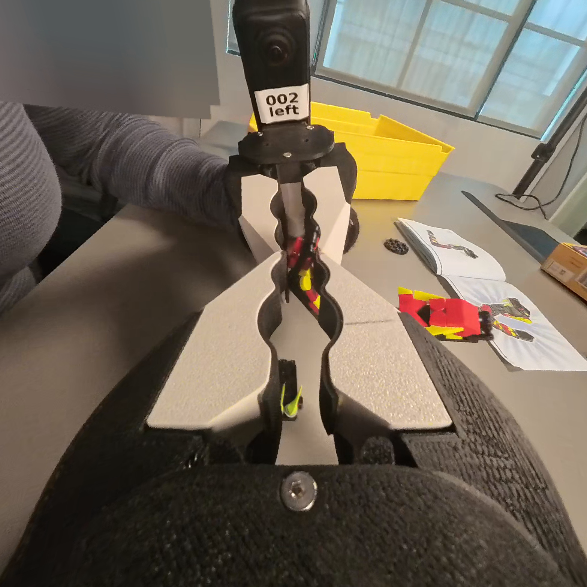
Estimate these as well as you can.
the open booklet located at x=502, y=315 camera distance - 0.32 m.
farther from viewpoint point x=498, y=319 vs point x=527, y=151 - Point x=527, y=151.
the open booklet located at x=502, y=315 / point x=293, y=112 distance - 0.29 m.
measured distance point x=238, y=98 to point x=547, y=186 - 3.03 m.
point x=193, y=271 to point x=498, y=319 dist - 0.31 m.
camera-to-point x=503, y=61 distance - 2.39 m.
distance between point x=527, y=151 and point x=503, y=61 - 0.85 m.
